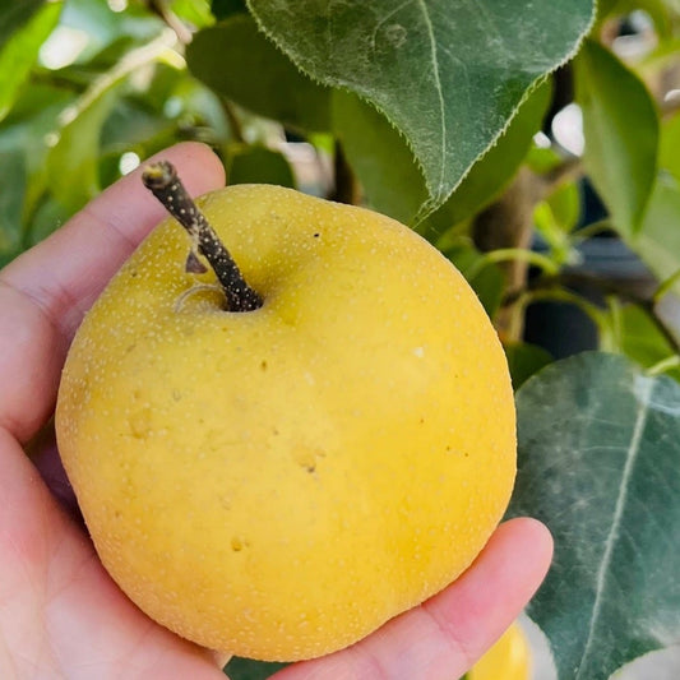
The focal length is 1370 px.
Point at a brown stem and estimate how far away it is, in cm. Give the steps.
Pixel: (200, 234)
Edge pixels: (152, 165), (253, 309)
Span in pixels = sqrt((253 - 152)^2 + (309 - 165)^2) = 176 px
Physical span ≈ 3.2 cm
Depth = focal length * physical span / span in pixels = 1370 * 3.2 / 176 = 24.9 cm
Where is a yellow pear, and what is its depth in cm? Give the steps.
Pixel: (286, 426)
Edge pixels: (160, 621), (416, 235)
Span in pixels = sqrt((416 - 160)^2 + (621 - 235)^2) = 463 px
Physical span ≈ 8.6 cm
Depth = focal length * physical span / span in pixels = 1370 * 8.6 / 463 = 25.4 cm
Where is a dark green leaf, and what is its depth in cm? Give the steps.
Pixel: (616, 134)
Edge pixels: (596, 42), (634, 231)
Span in pixels = sqrt((634 - 596)^2 + (231 - 42)^2) = 193 px
Physical span ≈ 5.0 cm
Depth = focal length * physical span / span in pixels = 1370 * 5.0 / 193 = 35.5 cm
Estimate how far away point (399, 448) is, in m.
0.254
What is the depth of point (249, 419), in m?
0.247
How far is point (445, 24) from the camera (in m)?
0.261
